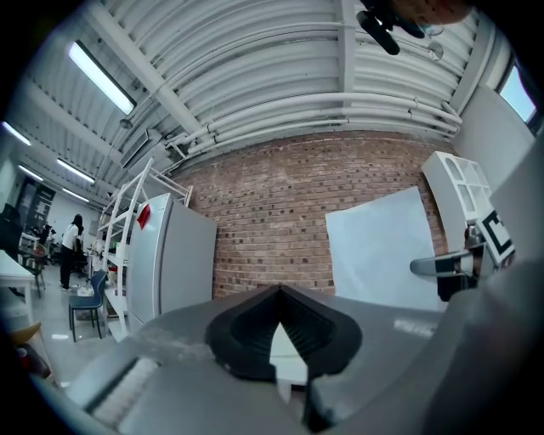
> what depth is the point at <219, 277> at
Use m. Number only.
1.052
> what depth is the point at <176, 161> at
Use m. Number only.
1.661
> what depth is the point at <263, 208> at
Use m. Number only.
1.145
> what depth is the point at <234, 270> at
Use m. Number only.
1.038
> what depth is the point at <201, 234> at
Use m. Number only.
0.947
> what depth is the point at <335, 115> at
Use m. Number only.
1.045
